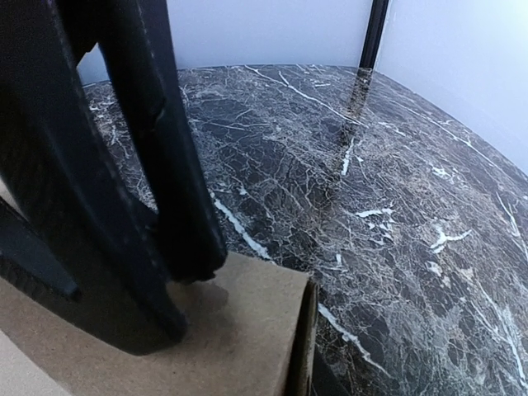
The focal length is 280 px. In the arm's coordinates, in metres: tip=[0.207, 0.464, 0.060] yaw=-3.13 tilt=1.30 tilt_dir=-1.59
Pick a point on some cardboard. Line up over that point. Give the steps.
Cardboard: pixel (252, 317)
Where the gripper would land: (257, 342)
Gap right in the image ≈ -0.005 m
Gap up in the image ≈ -0.011 m, ignoring height (the point only appears above the landing spot because of the viewpoint)
Image right, in the arm's axes = (cos(yaw), sin(yaw)) = (cos(-3.13), sin(-3.13)) = (-1.000, -0.012)
Image up, in the arm's axes = (-sin(yaw), cos(yaw)) = (0.012, -1.000)
Move = gap right · image right + gap up · image up = -0.005 · (-1.000, -0.012) + (-0.011) · (0.012, -1.000) = (0.005, 0.011) m
New position = tip + move = (0.207, 0.464) + (0.005, 0.011) = (0.212, 0.475) m
Distance to move = √(0.005² + 0.011²) = 0.012 m
Already lined up (within 0.02 m)? 0.012 < 0.02, so yes
